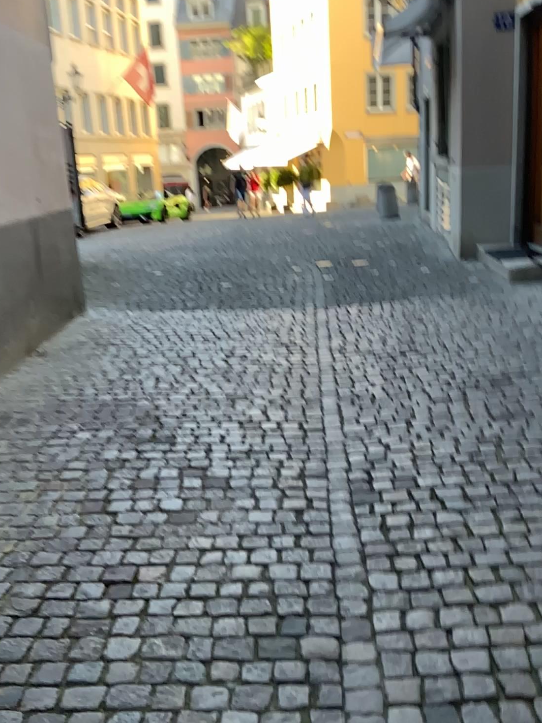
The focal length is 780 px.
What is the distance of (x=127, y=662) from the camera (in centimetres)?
206

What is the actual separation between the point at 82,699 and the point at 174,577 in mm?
560

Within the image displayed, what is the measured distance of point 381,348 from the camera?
4.84 m

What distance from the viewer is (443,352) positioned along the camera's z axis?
15.2 feet

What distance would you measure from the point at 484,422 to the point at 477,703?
5.96 ft

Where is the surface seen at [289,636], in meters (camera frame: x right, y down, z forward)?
(0.05, 0.74, 2.13)

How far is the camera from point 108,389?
4.35 metres

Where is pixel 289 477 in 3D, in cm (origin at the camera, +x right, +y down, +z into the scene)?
(7, 46, 312)

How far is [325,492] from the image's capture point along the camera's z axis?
297 cm

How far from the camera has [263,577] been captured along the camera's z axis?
242cm

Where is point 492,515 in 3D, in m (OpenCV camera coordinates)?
(0.75, 0.52, 2.65)

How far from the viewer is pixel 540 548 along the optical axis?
2.41 metres

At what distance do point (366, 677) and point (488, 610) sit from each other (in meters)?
0.42

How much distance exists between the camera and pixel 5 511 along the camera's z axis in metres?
2.94

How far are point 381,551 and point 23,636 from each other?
109cm

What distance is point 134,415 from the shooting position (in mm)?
3925
